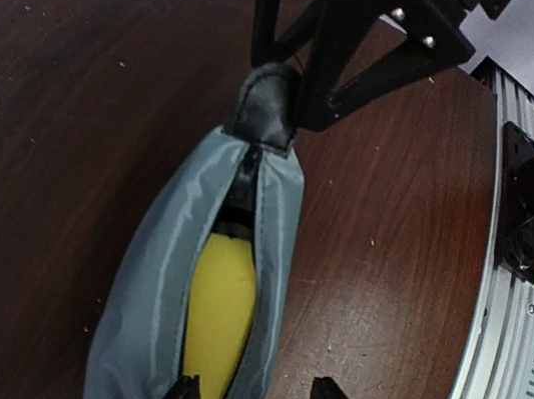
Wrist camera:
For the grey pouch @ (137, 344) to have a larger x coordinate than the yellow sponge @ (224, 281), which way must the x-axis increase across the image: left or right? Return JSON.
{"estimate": "left"}

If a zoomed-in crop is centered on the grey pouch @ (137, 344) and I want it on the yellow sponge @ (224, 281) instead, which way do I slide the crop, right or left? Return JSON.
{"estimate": "right"}

